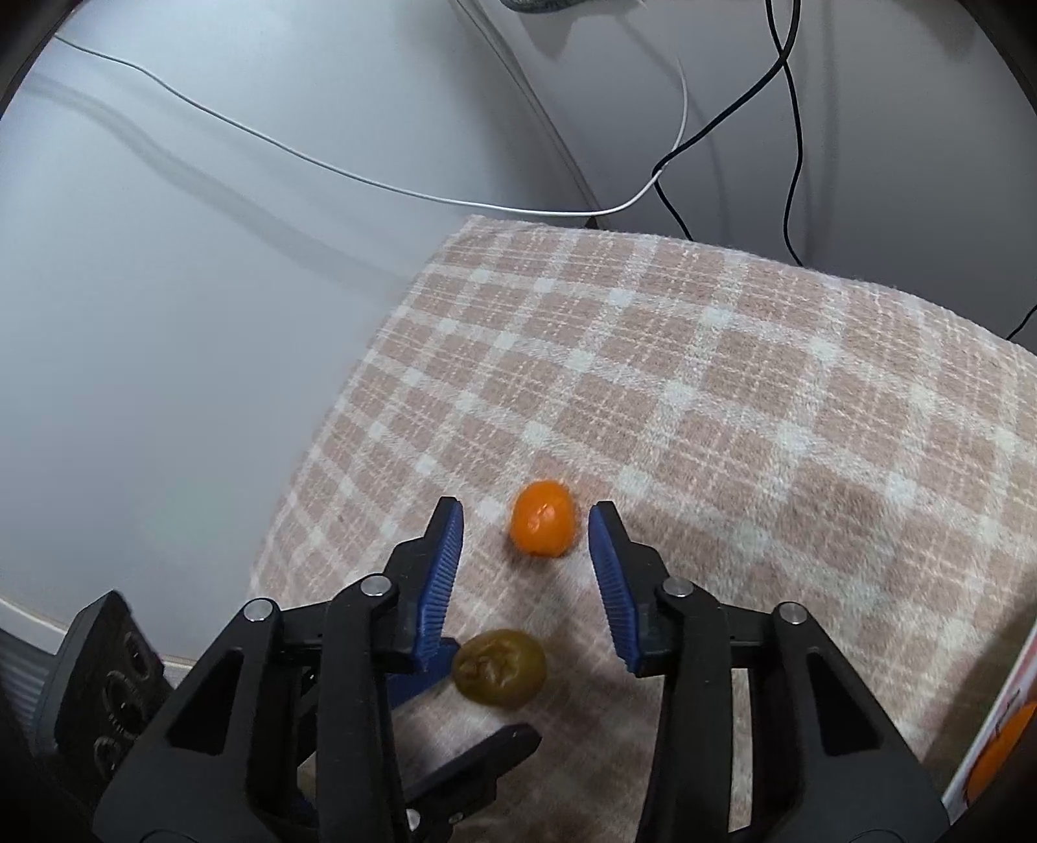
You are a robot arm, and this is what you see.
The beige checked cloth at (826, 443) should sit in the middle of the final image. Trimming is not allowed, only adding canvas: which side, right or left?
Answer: right
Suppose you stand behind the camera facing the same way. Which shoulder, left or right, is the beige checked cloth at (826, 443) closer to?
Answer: right
